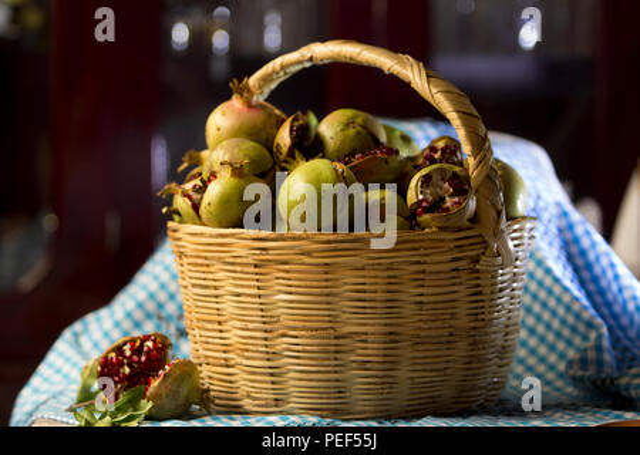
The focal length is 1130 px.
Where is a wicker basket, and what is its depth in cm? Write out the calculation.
Location: (357, 292)
Edges: (195, 360), (531, 221)
Apparent span = √((531 - 195)² + (360 - 221)²) = 364 px
True span ≈ 31.3 cm
Depth = focal length × true span / apparent span = 1130 × 31.3 / 364 = 97.2 cm
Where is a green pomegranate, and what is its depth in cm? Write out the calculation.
Location: (243, 118)
Edges: (206, 122), (285, 115)
Apparent span = √((285 - 206)² + (122 - 115)²) = 79 px
True span ≈ 7.3 cm
Depth = focal length × true span / apparent span = 1130 × 7.3 / 79 = 104.4 cm
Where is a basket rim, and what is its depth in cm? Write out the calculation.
Location: (334, 233)
Edges: (169, 228), (536, 222)
Apparent span = √((536 - 169)² + (228 - 222)²) = 367 px
True span ≈ 31.1 cm
Depth = focal length × true span / apparent span = 1130 × 31.1 / 367 = 95.8 cm
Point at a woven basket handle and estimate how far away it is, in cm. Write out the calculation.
Location: (431, 94)
Edges: (312, 43), (511, 250)
Apparent span = √((511 - 312)² + (250 - 43)²) = 287 px
True span ≈ 24.6 cm
Depth = focal length × true span / apparent span = 1130 × 24.6 / 287 = 96.9 cm
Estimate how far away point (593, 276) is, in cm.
127.5
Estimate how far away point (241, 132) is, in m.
1.053
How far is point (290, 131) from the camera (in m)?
1.024
